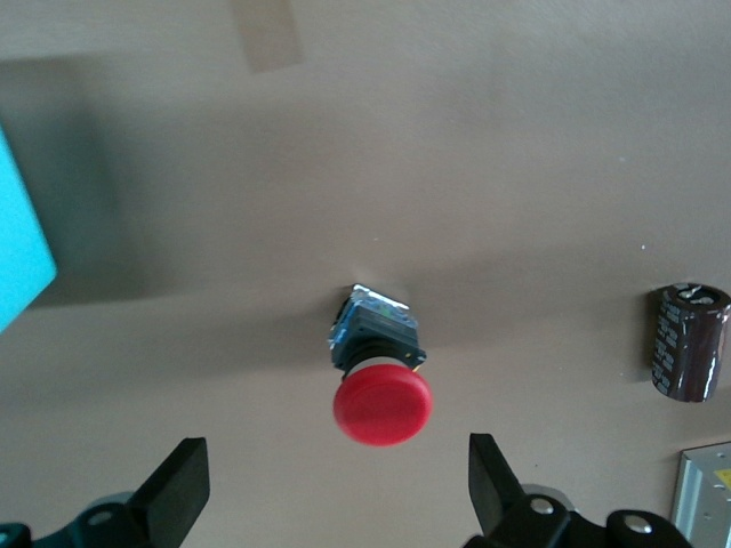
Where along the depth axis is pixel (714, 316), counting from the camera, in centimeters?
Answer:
22.1 centimeters
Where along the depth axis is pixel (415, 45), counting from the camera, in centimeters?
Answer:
18.5 centimeters
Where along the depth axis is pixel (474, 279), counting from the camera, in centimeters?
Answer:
23.2 centimeters
